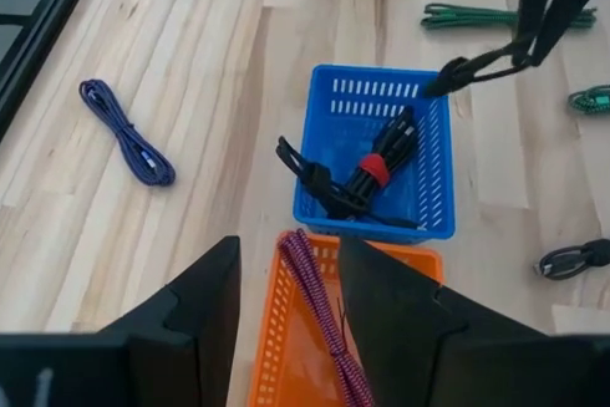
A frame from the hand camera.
forward gap from fingertips along the approach axis to the orange basket located at column 293, row 342: 15.0 cm
the orange basket located at column 293, row 342 sideways correction: 1.8 cm right
the orange basket located at column 293, row 342 vertical alignment error from the tool axis, hand camera: 16.0 cm down
